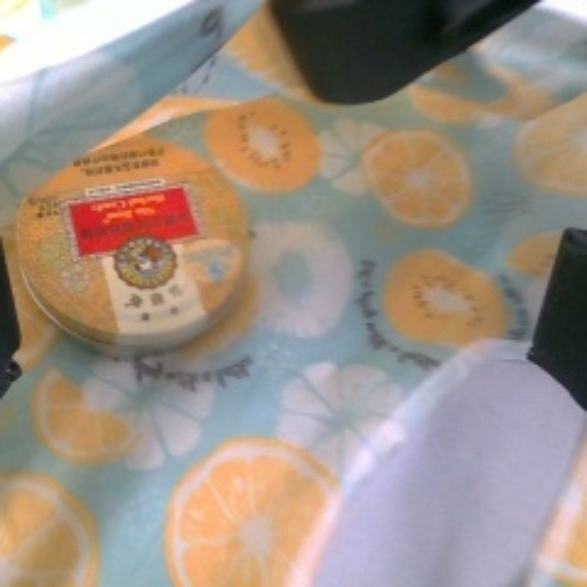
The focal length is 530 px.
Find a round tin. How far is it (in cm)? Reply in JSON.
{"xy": [133, 243], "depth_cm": 15.8}
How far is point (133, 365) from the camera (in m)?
0.165
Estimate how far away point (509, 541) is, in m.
0.166
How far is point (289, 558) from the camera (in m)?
0.149
